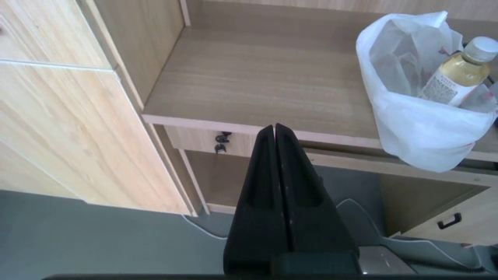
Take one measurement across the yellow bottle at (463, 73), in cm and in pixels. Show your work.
True size: about 6.4 cm
Endpoints: (449, 58), (476, 86)
Size in pixels = sqrt((476 - 449)^2 + (86 - 58)^2) = 39 px
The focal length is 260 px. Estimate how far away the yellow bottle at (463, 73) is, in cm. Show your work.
Depth = focal length * true size / size in pixels = 260 * 6.4 / 39 = 42.7 cm
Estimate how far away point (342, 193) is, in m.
1.218
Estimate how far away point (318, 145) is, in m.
0.618
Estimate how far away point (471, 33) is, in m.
0.716
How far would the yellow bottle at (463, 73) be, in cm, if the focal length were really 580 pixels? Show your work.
Depth = focal length * true size / size in pixels = 580 * 6.4 / 39 = 95.2 cm
